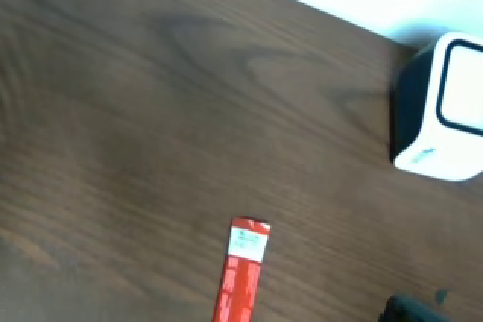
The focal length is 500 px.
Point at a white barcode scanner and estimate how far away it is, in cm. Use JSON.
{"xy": [453, 90], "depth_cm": 45.4}
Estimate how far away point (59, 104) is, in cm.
43.8
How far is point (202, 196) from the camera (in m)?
0.44
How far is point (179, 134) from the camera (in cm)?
45.5
